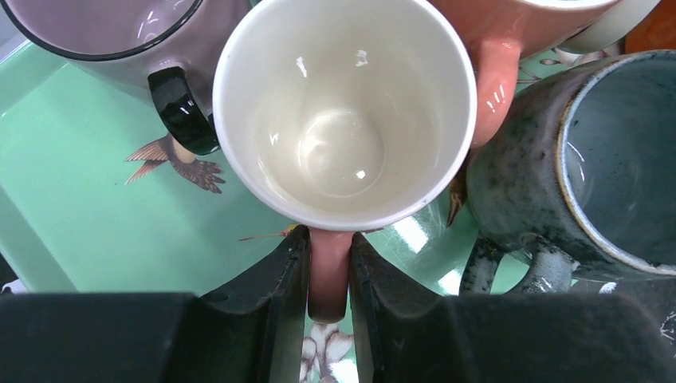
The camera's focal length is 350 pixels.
Operator check: the mug at column 595, row 193 left or right of TCP? Return JSON. Answer: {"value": "right"}
Operator check: the green tray at column 102, row 233 left or right of TCP? Return JSON. Answer: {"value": "left"}
How much farther forward along the gripper's axis is the green tray at column 102, row 233 than the fingertips? Answer in cm. Return JSON. Answer: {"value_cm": 3.3}
Advance the TCP 2 cm along its approach direction: would it remain short of the mug at column 595, row 193? Return JSON. Answer: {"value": true}
